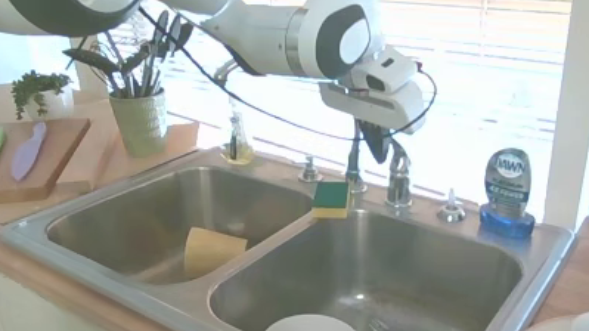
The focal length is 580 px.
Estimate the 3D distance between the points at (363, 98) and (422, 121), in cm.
9.8
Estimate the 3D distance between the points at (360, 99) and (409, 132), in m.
0.10
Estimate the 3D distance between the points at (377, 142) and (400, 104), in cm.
13.1
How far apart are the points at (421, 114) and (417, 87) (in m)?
0.04
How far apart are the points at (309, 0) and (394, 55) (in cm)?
16.1
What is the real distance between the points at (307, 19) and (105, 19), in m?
0.36
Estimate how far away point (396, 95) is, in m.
0.81
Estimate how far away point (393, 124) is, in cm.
86.1
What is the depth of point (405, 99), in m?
0.82
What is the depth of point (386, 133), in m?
0.93
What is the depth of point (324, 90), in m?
0.94
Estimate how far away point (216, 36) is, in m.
0.72
